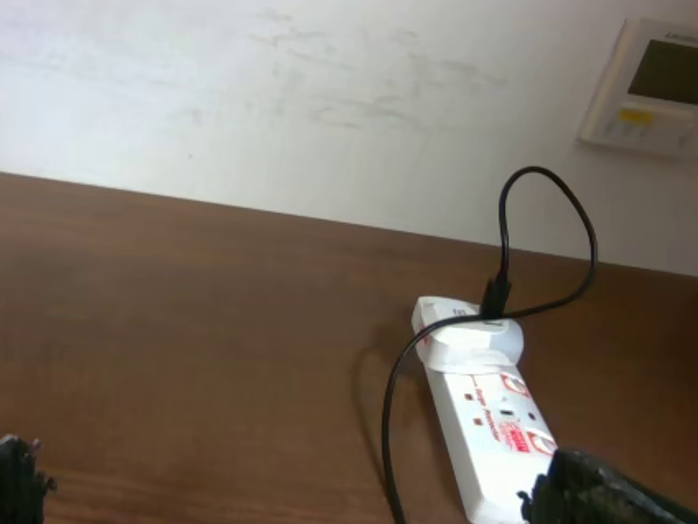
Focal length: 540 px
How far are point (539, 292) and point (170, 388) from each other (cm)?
40.5 cm.
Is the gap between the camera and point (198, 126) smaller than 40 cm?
No.
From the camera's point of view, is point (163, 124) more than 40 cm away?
Yes.
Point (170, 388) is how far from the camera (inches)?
13.3 in.
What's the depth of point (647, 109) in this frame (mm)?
625 mm.
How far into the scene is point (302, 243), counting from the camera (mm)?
566 mm.
